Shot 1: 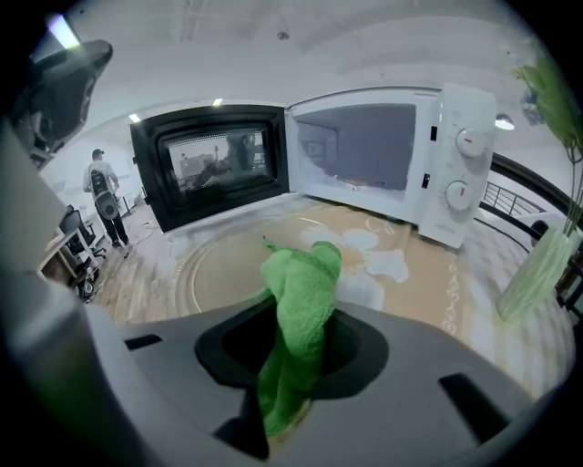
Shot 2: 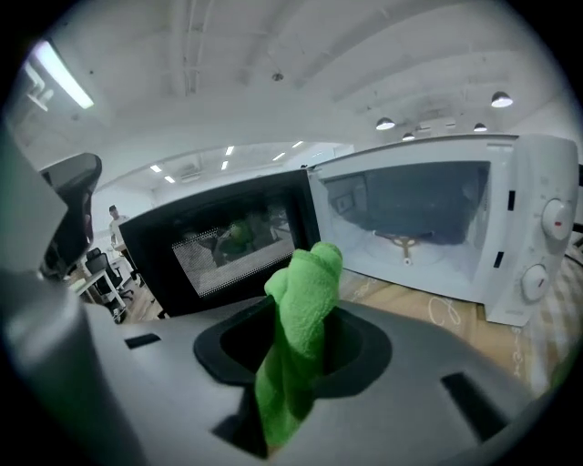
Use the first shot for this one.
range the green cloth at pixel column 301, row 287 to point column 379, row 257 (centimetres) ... 14.0
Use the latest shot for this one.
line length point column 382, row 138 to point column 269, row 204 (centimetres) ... 660.0
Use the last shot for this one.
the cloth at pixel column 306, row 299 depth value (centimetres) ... 8.4
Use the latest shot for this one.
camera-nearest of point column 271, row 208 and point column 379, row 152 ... point column 379, row 152
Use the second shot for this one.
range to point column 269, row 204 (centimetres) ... 24.5
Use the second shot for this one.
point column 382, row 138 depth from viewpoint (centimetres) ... 437.4
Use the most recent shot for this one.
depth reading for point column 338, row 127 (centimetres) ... 352.3
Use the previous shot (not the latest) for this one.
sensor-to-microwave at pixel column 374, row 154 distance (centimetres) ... 37.6
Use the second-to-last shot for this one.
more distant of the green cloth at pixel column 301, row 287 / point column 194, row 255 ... point column 194, row 255
